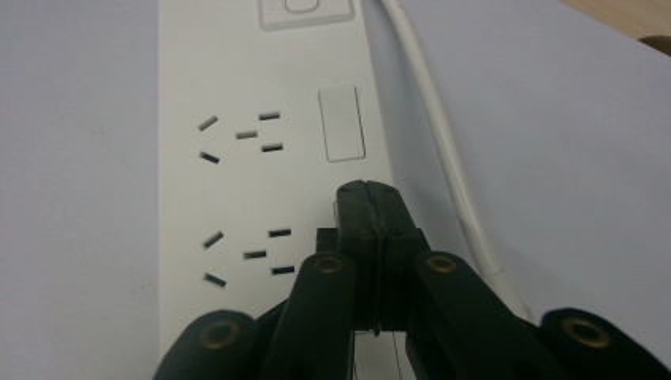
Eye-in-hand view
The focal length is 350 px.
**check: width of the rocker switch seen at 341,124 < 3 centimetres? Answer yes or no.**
Yes

